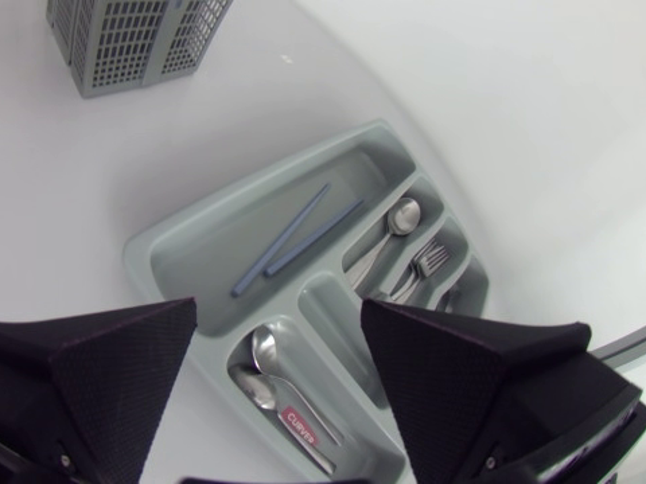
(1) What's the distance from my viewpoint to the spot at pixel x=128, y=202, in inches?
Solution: Depth: 7.8 inches.
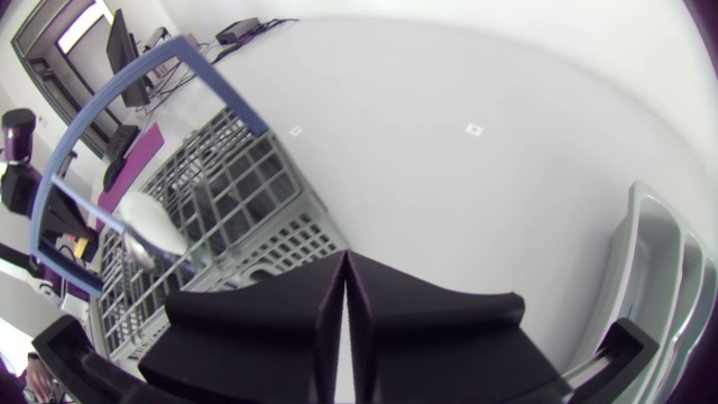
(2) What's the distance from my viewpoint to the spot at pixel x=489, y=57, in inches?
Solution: Depth: 13.0 inches.
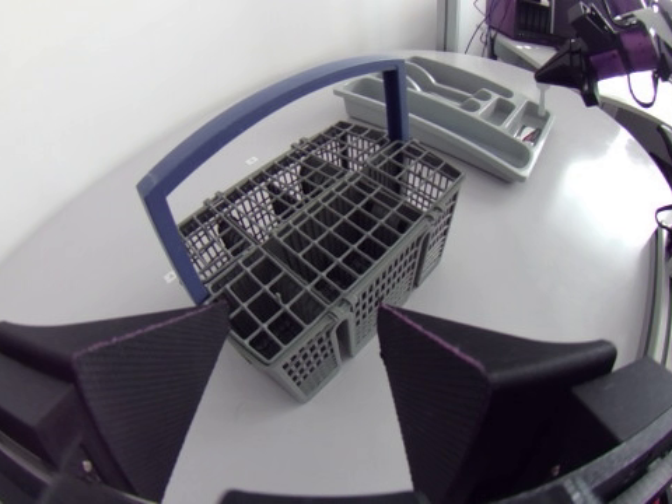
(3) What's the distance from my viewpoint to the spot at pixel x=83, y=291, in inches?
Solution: Depth: 13.5 inches.
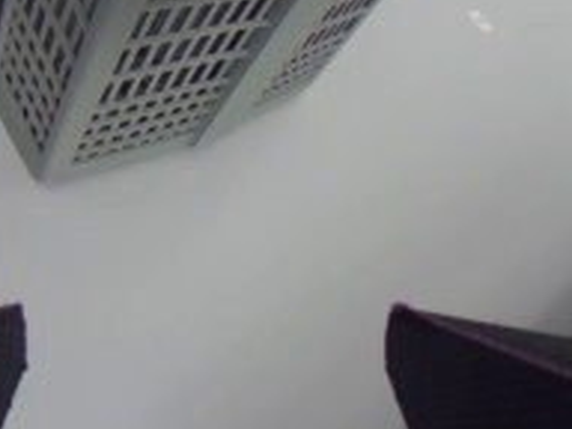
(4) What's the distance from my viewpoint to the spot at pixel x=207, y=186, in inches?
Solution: Depth: 10.4 inches.
